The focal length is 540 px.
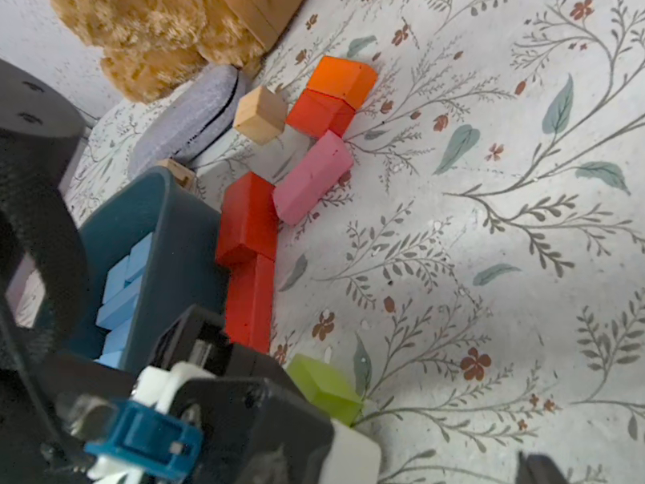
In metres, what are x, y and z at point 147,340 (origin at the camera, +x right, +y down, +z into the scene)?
(-0.097, 0.051, 0.334)

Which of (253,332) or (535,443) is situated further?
(253,332)

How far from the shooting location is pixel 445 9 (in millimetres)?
351

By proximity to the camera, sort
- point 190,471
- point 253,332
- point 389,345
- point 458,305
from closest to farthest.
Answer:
point 190,471 < point 458,305 < point 389,345 < point 253,332

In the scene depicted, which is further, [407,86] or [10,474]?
[407,86]

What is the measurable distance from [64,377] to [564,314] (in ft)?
0.593

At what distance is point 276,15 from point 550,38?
0.292 metres

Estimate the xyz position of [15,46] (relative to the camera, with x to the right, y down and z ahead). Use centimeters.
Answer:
(-43.5, -26.8, 82.6)

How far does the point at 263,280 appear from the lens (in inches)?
14.37

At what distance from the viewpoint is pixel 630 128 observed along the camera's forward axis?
218 millimetres

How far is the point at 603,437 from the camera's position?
0.186 metres

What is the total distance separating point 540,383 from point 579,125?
0.373ft

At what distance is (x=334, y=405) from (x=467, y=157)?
5.40 inches

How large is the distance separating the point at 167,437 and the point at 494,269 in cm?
15.0

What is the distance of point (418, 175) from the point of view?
308 mm

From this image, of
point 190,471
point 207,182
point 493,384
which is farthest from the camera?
point 207,182

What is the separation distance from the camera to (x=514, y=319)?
22.8 centimetres

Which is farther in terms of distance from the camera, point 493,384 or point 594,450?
point 493,384

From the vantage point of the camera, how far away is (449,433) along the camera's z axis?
0.233 meters

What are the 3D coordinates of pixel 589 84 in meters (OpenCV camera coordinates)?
(0.132, -0.072, 0.243)

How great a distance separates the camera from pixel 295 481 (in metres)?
0.141

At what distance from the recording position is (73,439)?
17.7 centimetres
